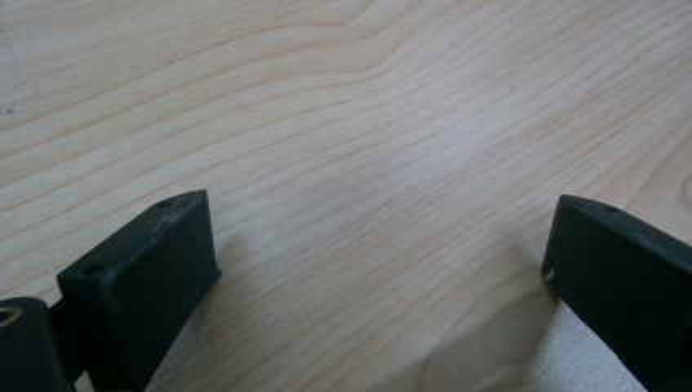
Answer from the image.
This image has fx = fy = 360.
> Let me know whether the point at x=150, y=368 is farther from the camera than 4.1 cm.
Yes.
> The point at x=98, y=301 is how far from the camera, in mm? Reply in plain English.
In this image, the depth of the point at x=98, y=301 is roughly 55 mm.
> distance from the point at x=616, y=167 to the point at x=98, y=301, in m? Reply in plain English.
Measured point to point, the point at x=616, y=167 and the point at x=98, y=301 are 0.141 m apart.
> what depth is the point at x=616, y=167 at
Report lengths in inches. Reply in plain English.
The point at x=616, y=167 lies at roughly 4.5 in from the camera.
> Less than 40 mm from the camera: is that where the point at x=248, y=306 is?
No.
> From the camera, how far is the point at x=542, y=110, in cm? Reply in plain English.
Relative to the camera, the point at x=542, y=110 sits at a depth of 12.2 cm.
